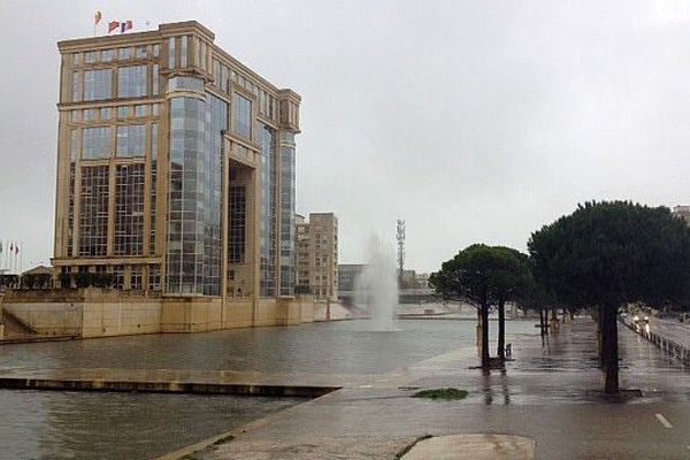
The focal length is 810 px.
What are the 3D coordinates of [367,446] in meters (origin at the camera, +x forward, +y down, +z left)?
(13.54, 3.64, -0.38)

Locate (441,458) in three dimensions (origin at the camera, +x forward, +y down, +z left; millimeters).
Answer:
(12125, 3437, -1446)

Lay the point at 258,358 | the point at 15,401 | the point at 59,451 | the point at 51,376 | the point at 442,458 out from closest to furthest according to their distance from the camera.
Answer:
the point at 442,458, the point at 59,451, the point at 15,401, the point at 51,376, the point at 258,358

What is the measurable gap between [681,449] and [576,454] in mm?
1853

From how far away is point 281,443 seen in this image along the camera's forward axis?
1405cm

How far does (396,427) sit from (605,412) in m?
5.03

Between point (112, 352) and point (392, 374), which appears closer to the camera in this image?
point (392, 374)

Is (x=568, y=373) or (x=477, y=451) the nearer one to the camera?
(x=477, y=451)

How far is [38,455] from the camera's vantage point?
1563 cm

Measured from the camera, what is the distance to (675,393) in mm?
21406

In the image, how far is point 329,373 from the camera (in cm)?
3170

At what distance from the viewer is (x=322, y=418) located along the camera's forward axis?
17422 millimetres

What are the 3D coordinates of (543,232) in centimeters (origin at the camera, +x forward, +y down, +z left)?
(2439, 9, -601)

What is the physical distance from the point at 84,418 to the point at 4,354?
30074 mm

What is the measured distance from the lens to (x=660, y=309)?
24.0 metres

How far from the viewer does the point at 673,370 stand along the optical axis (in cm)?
2977

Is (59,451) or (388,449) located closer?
(388,449)

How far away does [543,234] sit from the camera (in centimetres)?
2430

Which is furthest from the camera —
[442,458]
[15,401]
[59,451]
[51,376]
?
[51,376]

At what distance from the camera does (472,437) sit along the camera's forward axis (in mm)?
14172

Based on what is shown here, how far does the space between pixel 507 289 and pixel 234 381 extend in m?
14.7

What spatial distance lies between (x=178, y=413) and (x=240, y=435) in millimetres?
6502

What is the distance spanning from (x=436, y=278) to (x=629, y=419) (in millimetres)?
20815
